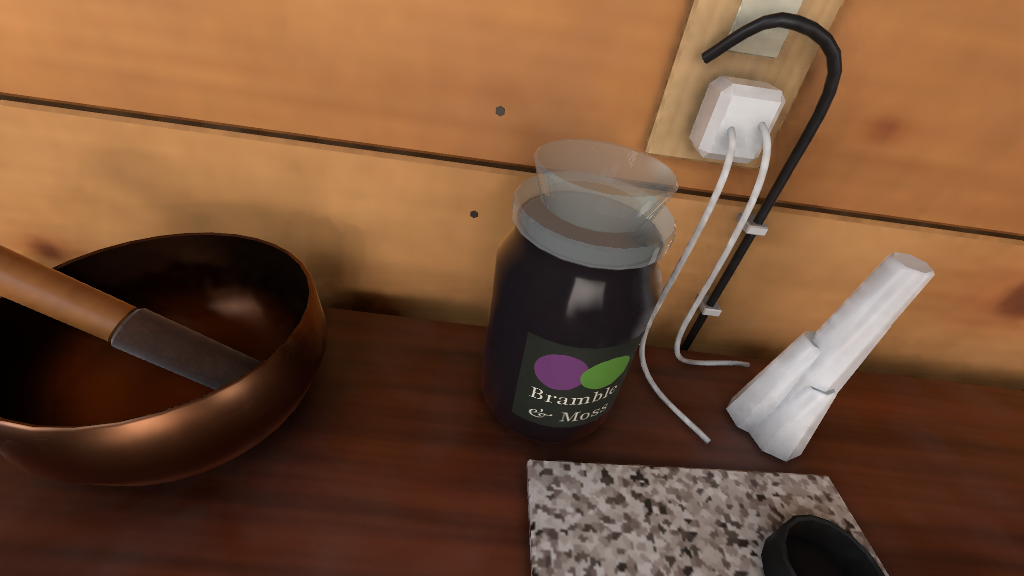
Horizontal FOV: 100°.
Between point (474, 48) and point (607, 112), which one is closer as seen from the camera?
point (474, 48)

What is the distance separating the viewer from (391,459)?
0.26m

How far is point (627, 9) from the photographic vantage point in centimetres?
25.3

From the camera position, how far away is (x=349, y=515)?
0.23 metres

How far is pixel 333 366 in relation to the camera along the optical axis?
0.31m

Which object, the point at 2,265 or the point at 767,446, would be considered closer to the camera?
the point at 2,265

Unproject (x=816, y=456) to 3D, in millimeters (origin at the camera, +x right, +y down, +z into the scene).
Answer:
(214, 118, 304)

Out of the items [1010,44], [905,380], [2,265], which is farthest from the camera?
[905,380]

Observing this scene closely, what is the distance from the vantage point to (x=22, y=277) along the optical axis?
0.718ft

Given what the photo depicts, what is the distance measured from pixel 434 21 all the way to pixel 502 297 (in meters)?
0.17

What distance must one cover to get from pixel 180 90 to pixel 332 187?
0.11 metres

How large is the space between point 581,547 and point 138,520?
0.23 metres

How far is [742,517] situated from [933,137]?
11.04 inches

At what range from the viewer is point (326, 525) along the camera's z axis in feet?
0.75

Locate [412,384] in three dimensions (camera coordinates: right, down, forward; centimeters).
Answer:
(-7.1, 6.9, 30.8)

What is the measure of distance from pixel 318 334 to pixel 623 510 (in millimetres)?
205

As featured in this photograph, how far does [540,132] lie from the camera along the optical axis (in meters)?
0.30

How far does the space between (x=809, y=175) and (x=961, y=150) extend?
3.76 inches

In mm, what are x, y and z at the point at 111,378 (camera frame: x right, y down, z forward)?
(-250, 57, 270)

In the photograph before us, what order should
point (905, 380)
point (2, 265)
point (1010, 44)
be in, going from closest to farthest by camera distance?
point (2, 265), point (1010, 44), point (905, 380)

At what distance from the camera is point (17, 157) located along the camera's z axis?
32.4cm

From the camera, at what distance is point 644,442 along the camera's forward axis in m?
0.29
